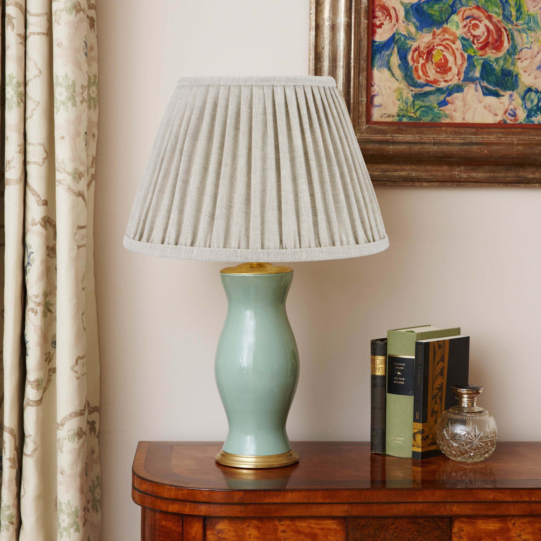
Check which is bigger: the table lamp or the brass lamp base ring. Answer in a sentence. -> When the table lamp is compared to the brass lamp base ring, the one with the greater longest dimension is the table lamp.
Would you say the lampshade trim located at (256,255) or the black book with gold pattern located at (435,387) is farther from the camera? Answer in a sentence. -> In this photo, of the lampshade trim located at (256,255) and the black book with gold pattern located at (435,387), the more distant one is the black book with gold pattern.
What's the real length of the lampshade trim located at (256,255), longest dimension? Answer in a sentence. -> The true length of the lampshade trim located at (256,255), not its pixel size, is 1.1 ft.
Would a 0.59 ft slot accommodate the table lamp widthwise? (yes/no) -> No
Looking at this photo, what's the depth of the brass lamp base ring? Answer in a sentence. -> From the viewpoint of this photo, the brass lamp base ring is 4.3 ft away.
